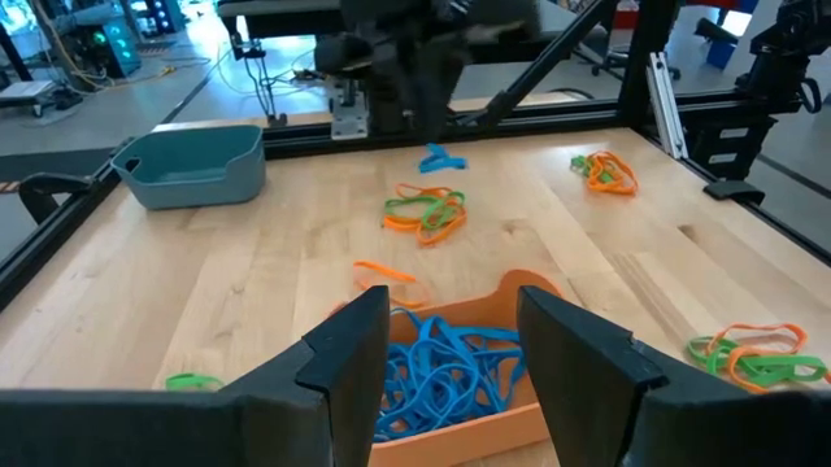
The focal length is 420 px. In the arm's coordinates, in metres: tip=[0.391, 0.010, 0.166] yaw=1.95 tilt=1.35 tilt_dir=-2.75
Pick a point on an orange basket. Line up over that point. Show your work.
Orange basket: at (483, 436)
Where the gripper would land: below the image
Gap right in the image: about 0.014 m
Gap up in the image: about 0.041 m
Image right, in the arm's axes = (cos(yaw), sin(yaw)) = (cos(1.95), sin(1.95)) = (-0.370, 0.929)
Image up, in the arm's axes = (-sin(yaw), cos(yaw)) = (-0.929, -0.370)
Move = gap right * image right + gap up * image up = 0.014 * (-0.370, 0.929) + 0.041 * (-0.929, -0.370) = (-0.043, -0.002) m
Goal = tip + move = (0.391, 0.010) + (-0.043, -0.002) = (0.348, 0.008) m
Length of the move = sqrt((-0.043)^2 + (-0.002)^2) = 0.043 m
Lined up before moving (within 0.02 m)? 0.043 >= 0.02, so no
